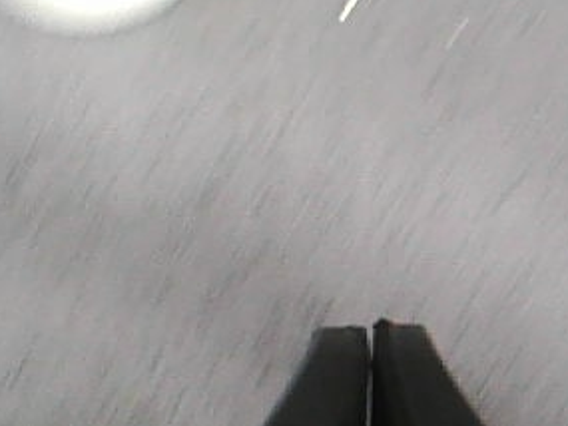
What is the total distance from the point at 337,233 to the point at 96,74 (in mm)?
98

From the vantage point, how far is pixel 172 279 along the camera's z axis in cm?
28.0

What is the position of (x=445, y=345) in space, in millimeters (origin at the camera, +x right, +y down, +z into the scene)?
(44, 36, 267)

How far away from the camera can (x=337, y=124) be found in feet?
1.02

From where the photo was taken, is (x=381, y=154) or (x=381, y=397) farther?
(x=381, y=154)

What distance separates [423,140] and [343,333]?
204 millimetres

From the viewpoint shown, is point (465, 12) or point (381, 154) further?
point (465, 12)

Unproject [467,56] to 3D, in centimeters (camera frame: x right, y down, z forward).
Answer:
(6.3, -5.4, 33.0)

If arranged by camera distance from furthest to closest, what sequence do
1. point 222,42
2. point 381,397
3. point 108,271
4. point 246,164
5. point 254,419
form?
point 222,42
point 246,164
point 108,271
point 254,419
point 381,397

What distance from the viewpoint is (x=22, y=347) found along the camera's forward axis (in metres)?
0.27

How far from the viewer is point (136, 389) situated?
261 millimetres

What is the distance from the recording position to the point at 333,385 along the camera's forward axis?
0.318 feet

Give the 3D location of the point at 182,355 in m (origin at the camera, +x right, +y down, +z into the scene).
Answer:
(-0.027, 0.038, 0.267)

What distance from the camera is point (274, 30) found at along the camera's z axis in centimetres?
33.5

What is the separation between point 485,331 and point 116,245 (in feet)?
0.35

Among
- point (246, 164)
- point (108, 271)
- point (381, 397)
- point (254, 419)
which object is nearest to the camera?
point (381, 397)

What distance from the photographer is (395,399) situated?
9.3 cm

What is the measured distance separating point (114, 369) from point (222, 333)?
0.03m

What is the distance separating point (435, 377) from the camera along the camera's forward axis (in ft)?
0.32

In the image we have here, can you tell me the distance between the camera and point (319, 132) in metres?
0.31

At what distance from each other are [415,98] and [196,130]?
0.236ft

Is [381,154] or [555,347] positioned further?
[381,154]

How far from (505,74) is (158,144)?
4.63 inches
